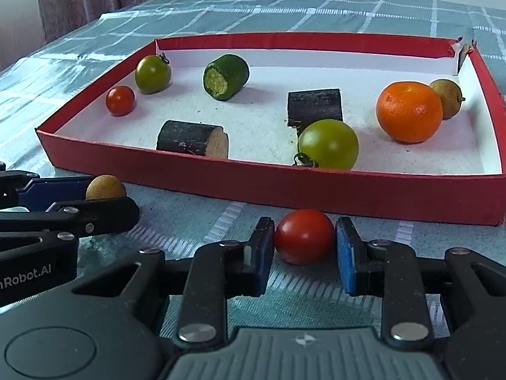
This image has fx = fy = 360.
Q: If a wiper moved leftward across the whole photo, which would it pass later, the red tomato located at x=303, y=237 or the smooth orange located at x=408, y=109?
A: The red tomato.
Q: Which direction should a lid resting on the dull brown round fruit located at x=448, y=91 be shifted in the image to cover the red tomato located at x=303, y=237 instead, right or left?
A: Left.
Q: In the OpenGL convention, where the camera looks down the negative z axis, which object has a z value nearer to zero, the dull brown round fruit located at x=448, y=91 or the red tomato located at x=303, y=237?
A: The red tomato.
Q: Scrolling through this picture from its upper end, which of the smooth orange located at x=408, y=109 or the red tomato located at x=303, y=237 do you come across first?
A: The smooth orange.
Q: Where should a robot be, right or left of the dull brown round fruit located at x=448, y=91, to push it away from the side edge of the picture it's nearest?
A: Right.
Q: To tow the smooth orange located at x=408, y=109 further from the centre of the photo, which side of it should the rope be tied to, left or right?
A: Right.
